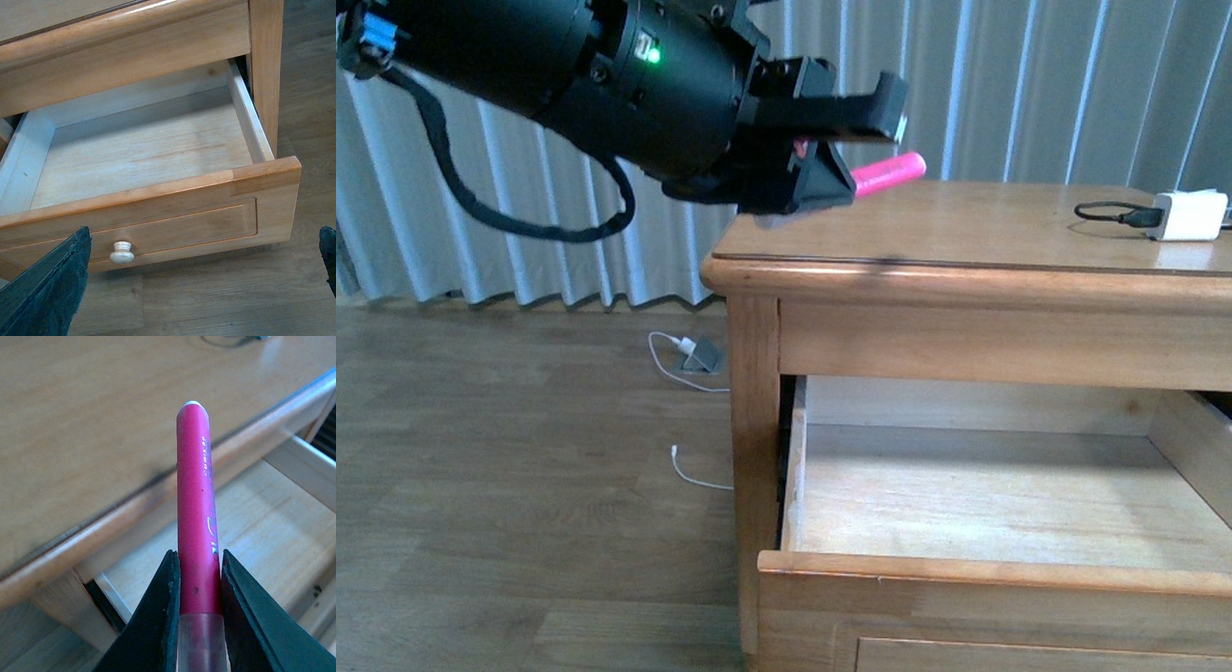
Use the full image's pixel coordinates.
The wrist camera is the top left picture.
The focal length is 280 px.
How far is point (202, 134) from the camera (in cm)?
42.1
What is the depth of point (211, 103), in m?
0.459
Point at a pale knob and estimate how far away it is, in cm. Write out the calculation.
Location: (122, 253)
Edges: (122, 241), (122, 263)
Apparent size = 263 − 241 = 22 px
Actual size ≈ 2.2 cm
Distance from the camera = focal length × actual size / apparent size = 280 × 2.2 / 22 = 28.0 cm
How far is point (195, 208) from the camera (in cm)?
25.4
